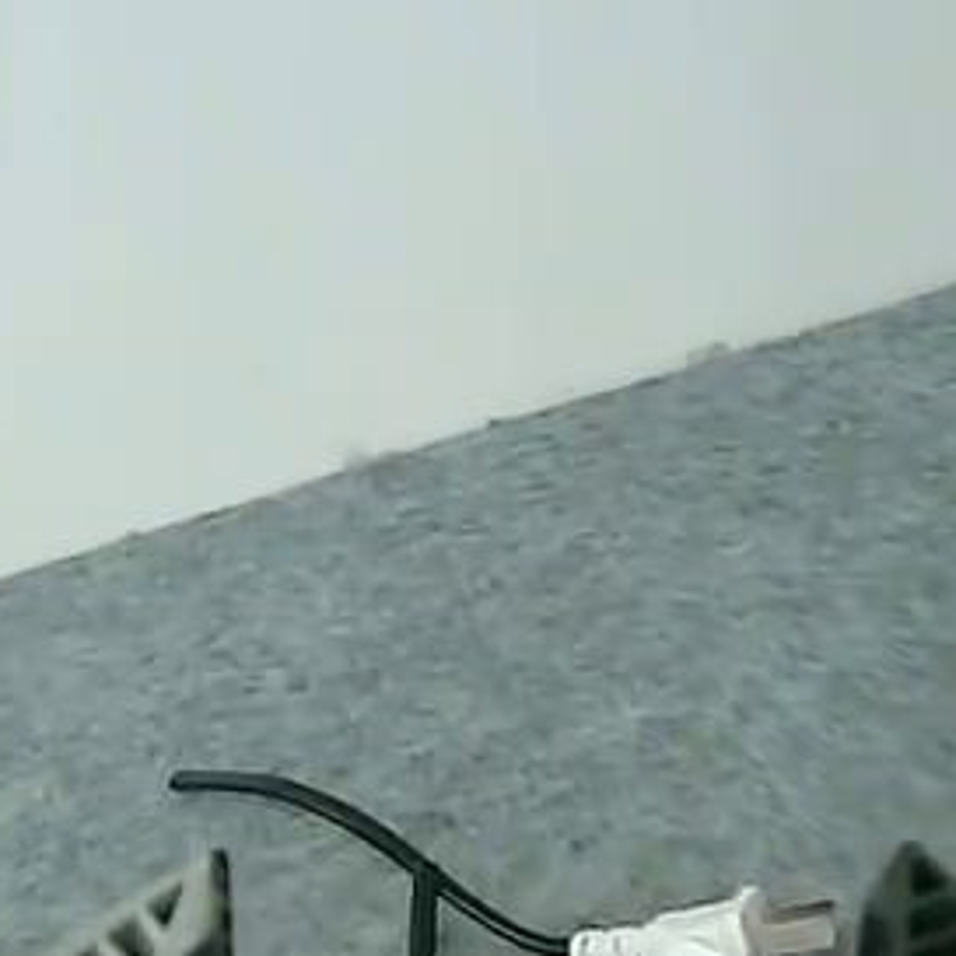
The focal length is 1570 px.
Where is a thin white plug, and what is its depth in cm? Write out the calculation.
Position in the image: (761, 929)
Edge pixels: (571, 935), (837, 921)
Size in pixels = √((837 - 571)² + (935 - 921)²) = 266 px
Physical size ≈ 5.3 cm
Distance from the camera = focal length · physical size / size in pixels = 1570 · 5.3 / 266 = 31.3 cm
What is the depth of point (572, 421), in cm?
50.0
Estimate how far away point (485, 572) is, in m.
0.447
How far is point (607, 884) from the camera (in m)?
0.341
